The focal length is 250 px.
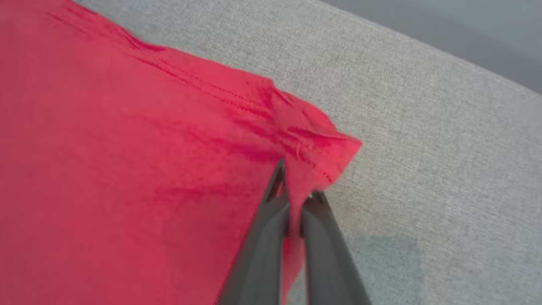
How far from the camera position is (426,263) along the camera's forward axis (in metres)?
0.161

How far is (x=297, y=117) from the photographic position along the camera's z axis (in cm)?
16.2

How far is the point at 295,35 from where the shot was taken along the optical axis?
180mm

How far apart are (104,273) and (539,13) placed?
17.23 inches

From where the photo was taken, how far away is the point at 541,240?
164 mm

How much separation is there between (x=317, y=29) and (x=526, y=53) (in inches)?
11.19

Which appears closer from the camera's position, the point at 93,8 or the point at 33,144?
the point at 33,144

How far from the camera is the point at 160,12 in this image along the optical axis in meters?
0.178

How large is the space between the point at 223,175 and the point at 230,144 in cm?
2.0

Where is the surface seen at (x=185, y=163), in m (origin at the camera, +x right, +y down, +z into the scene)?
(-0.055, 0.007, 0.162)

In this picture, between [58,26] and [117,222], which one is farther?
[58,26]

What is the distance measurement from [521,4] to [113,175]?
39.8cm

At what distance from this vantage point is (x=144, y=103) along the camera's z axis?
0.542ft

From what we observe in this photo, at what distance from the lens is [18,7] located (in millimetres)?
173

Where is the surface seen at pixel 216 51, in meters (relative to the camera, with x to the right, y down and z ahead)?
(-0.039, -0.072, 0.174)

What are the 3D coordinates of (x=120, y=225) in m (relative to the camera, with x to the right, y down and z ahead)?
(-0.091, 0.044, 0.155)

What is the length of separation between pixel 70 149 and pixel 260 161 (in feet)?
0.390

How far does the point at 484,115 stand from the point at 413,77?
62mm

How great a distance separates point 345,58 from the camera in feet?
0.585

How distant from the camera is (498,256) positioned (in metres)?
0.162
